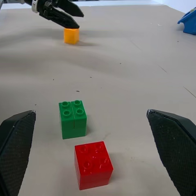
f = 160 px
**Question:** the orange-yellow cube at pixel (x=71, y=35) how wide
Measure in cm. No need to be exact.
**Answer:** approximately 4cm

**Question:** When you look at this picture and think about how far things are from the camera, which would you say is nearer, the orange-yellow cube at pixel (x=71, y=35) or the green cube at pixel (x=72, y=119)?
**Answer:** the green cube

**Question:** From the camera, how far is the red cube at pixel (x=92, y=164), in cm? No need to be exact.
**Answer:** approximately 14cm

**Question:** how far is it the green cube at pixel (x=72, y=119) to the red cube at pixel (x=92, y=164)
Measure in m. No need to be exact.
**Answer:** approximately 0.06m

